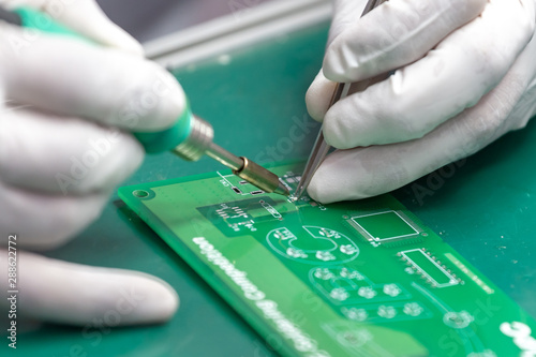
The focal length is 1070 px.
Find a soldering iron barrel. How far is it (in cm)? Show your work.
Pixel: (196, 140)
Edge pixels: (184, 159), (207, 122)
Apparent size = √((207 - 184)² + (159 - 122)²) = 44 px
Actual size ≈ 1.3 cm
Distance from the camera = focal length × actual size / apparent size = 1070 × 1.3 / 44 = 31.6 cm
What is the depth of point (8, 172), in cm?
29.1
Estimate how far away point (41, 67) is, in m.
0.288
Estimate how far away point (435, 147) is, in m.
0.377
